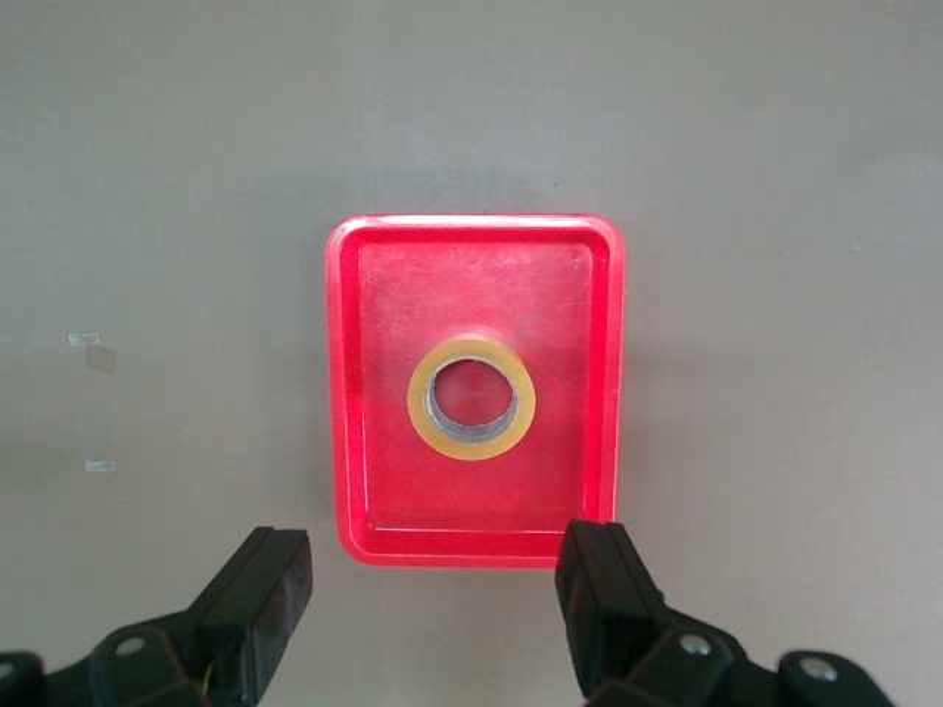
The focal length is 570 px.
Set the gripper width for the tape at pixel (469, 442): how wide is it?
Approx. 111 mm.
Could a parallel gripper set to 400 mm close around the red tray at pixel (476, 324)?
Yes.
